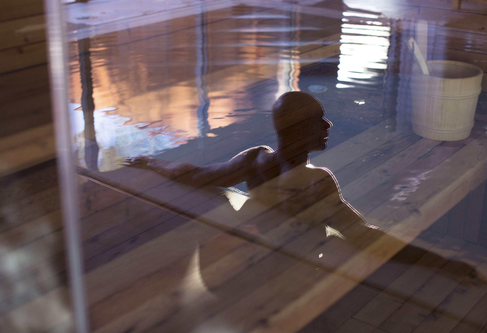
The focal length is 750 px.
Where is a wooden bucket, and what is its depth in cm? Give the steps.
Location: (445, 99)
Edges: (433, 139), (456, 62)
Span in the image = √((456 − 433)² + (139 − 62)²) = 80 px
True span ≈ 27.0 cm
Depth = focal length × true span / span in the image = 750 × 27.0 / 80 = 253.1 cm
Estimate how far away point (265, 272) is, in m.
1.705
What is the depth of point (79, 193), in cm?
197.1
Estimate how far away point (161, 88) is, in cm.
288.0
